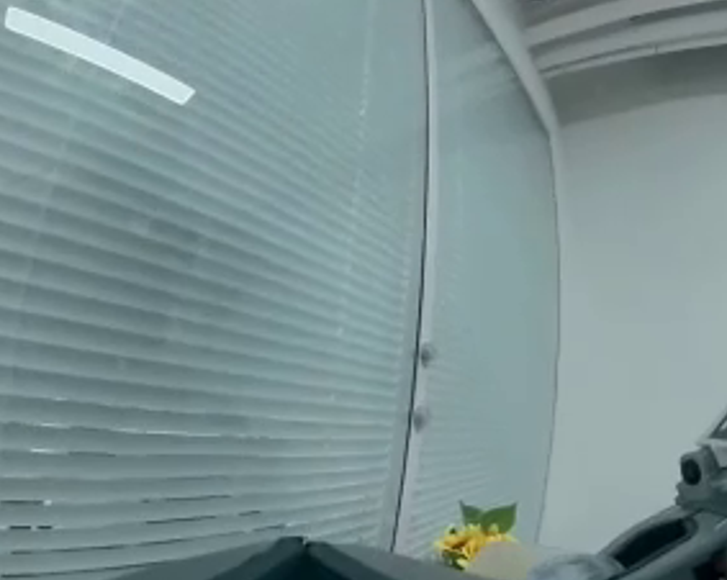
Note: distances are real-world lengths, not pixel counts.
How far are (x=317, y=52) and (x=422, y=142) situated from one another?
0.940 ft

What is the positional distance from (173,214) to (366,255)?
309 mm

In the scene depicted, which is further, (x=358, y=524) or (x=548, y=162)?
(x=548, y=162)

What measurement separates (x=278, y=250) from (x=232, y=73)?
228mm

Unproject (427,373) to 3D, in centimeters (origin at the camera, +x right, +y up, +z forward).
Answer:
(11.4, -14.4, 66.9)

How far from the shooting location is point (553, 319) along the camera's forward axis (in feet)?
5.098

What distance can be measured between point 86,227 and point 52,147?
3.11 inches

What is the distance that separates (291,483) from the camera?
43.6 cm

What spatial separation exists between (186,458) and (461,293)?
0.651 meters

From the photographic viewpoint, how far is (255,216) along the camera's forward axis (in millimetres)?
444

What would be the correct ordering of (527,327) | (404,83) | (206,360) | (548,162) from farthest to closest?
1. (548,162)
2. (527,327)
3. (404,83)
4. (206,360)

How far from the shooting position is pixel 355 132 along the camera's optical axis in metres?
0.618

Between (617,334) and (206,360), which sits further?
(617,334)

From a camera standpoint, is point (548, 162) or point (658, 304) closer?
point (658, 304)

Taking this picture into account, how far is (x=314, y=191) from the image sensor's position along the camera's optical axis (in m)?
0.528

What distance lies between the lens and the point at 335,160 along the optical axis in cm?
57.0

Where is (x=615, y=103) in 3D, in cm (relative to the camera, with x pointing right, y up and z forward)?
(138.8, 104.9, 194.8)

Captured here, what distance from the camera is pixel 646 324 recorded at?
1.520 meters

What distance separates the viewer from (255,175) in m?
0.450

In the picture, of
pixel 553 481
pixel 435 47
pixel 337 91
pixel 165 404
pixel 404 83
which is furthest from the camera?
pixel 553 481

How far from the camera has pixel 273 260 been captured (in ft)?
1.499

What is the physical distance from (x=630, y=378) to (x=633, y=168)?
103.5cm

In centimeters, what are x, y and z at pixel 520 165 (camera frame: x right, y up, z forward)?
(54.8, 44.1, 134.0)
